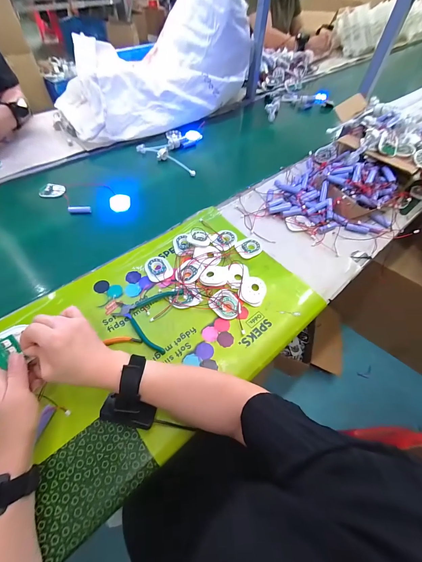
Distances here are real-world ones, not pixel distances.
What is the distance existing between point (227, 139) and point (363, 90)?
0.552 meters

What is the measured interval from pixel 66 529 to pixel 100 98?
0.923 m

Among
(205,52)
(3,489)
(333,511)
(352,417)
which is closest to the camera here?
(333,511)

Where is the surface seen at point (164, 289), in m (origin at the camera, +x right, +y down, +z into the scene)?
(-0.087, 0.017, 0.474)

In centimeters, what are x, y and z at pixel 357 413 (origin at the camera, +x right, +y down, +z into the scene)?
(60.5, 54.8, 103.6)

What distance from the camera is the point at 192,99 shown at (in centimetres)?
82.7

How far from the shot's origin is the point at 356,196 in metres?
0.569

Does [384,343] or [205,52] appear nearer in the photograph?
[205,52]

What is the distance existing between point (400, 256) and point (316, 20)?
1.486 metres

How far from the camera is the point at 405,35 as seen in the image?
1573 millimetres

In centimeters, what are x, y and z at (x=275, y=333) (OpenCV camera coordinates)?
(11.2, 9.1, 43.6)

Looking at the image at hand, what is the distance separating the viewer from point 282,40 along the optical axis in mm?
1306

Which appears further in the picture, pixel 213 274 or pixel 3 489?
pixel 213 274

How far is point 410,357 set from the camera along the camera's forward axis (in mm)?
1136

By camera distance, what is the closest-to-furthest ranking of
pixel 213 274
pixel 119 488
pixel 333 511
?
pixel 333 511, pixel 119 488, pixel 213 274

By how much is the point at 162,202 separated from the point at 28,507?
926mm

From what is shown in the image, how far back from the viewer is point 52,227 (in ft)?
3.159

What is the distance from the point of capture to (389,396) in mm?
1060

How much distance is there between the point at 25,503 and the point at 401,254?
126.5 cm

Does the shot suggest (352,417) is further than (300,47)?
No

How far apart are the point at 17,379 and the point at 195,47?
3.491 ft

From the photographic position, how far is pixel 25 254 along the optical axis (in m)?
0.962

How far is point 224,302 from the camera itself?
457 mm
